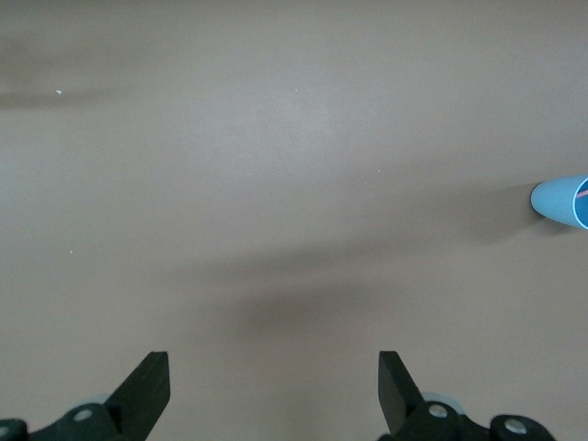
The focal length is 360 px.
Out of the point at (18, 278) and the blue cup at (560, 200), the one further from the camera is the point at (18, 278).
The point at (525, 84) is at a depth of 21 inches.
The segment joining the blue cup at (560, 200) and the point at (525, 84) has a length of 7 inches.
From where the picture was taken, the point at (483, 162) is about 22 inches away.
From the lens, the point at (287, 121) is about 22 inches away.
